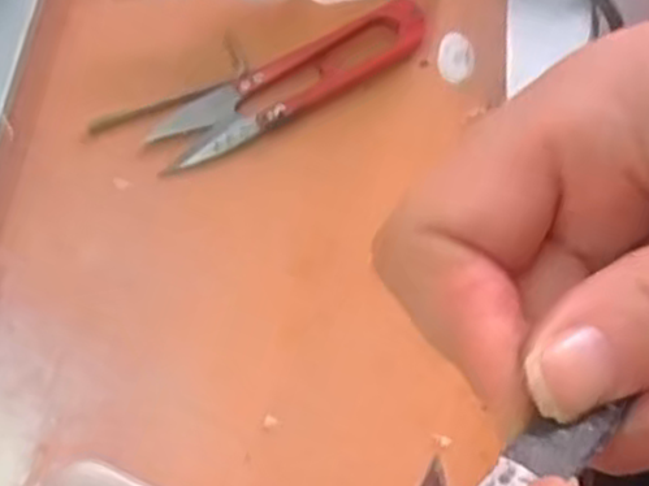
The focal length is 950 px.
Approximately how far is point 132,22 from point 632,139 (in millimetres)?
227

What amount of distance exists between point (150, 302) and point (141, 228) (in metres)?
0.026

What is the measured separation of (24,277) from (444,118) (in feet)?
0.489

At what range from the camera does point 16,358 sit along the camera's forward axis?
295 millimetres

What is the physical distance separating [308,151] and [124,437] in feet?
0.365

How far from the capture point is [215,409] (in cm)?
28.9

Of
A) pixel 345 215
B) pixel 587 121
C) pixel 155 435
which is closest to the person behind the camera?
pixel 587 121

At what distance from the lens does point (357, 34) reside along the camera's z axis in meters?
0.336

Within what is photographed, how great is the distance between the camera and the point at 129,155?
1.055 feet

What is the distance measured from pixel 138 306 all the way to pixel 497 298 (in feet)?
0.568

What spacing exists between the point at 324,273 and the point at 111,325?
0.229 ft

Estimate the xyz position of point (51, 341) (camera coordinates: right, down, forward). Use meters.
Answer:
(-0.085, 0.031, 0.297)

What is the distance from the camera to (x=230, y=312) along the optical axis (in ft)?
0.991

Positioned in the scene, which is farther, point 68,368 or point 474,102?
point 474,102

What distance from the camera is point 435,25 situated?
0.342 meters

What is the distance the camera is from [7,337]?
297 millimetres

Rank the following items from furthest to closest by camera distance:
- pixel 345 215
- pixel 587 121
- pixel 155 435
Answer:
pixel 345 215, pixel 155 435, pixel 587 121

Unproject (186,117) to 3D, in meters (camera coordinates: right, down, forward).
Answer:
(-0.047, -0.042, 0.325)

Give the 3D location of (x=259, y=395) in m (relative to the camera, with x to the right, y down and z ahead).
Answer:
(-0.020, 0.047, 0.291)

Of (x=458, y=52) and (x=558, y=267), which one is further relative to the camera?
(x=458, y=52)

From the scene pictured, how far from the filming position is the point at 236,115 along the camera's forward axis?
326 millimetres

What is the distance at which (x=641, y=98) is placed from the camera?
0.153 m
